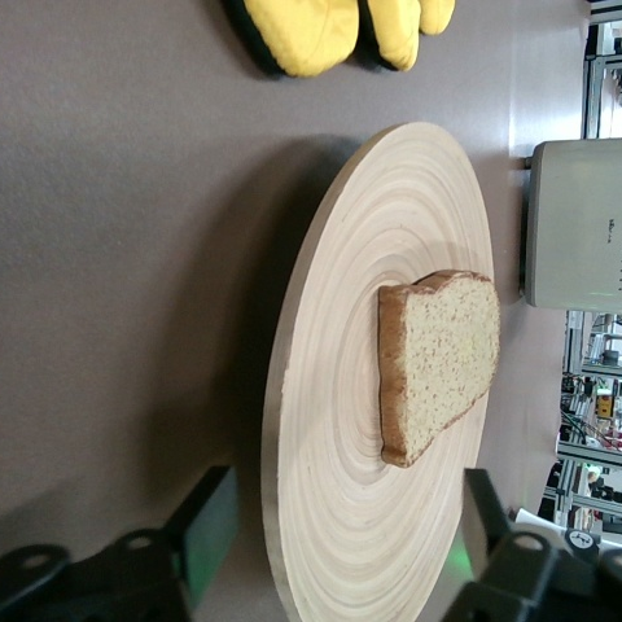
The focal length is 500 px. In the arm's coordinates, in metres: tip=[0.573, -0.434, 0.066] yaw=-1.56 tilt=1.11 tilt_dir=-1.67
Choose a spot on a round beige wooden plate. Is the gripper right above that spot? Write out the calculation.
Round beige wooden plate: at (359, 528)
Where the gripper would land: (276, 487)
Gap right in the image: about 0.099 m
Gap up in the image: about -0.081 m
Image right, in the arm's axes = (cos(yaw), sin(yaw)) = (cos(-1.56), sin(-1.56)) = (0.011, -1.000)
Image up, in the arm's axes = (-sin(yaw), cos(yaw)) = (1.000, 0.011)
Move = gap right * image right + gap up * image up = 0.099 * (0.011, -1.000) + (-0.081) * (1.000, 0.011) = (-0.080, -0.100) m
Target = tip + move = (0.573, -0.434) + (-0.080, -0.100) = (0.493, -0.534) m
Length of the move = sqrt((-0.080)^2 + (-0.100)^2) = 0.128 m
Lined up (within 0.02 m)? 0.128 >= 0.02, so no
